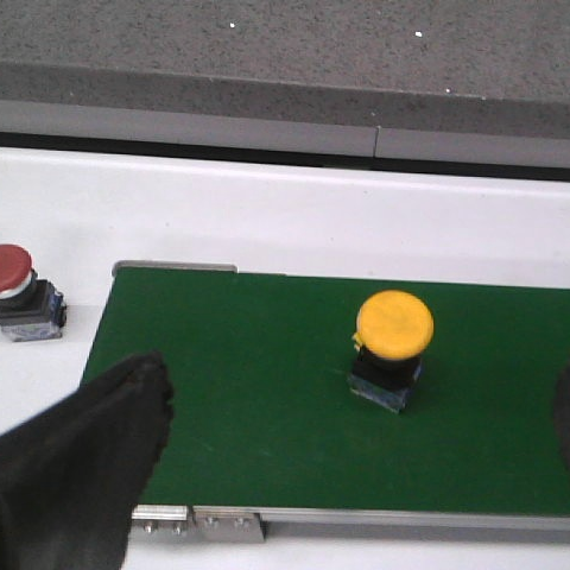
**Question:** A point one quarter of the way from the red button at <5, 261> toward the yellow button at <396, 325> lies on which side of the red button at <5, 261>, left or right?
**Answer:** right

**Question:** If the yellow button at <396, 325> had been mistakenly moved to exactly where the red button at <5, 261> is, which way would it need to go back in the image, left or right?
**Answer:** right

